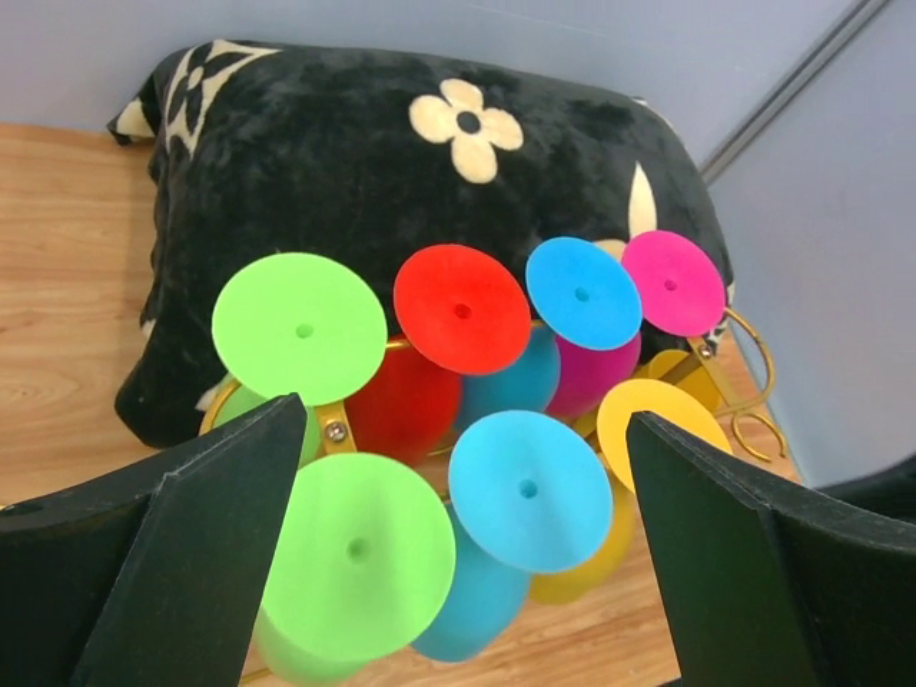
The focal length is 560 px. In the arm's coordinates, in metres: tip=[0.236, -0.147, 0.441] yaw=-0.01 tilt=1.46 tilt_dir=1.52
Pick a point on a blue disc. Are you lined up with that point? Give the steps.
Blue disc: pixel (530, 487)
Where the gripper would land, going straight down: (387, 509)
Error right in the picture ≈ 0.064 m
Error up in the picture ≈ 0.019 m
Picture right, in the arm's axes = (cos(yaw), sin(yaw)) = (cos(-0.01), sin(-0.01)) = (1.000, -0.010)
Picture up, in the arm's axes = (-sin(yaw), cos(yaw)) = (0.010, 1.000)
Move = error right × picture right + error up × picture up = 0.064 × (1.000, -0.010) + 0.019 × (0.010, 1.000) = (0.064, 0.018) m
New position = tip + move = (0.236, -0.147) + (0.064, 0.018) = (0.300, -0.129) m
Distance to move = √(0.064² + 0.018²) = 0.066 m
Lined up (within 0.02 m)? 0.066 ≥ 0.02, so no
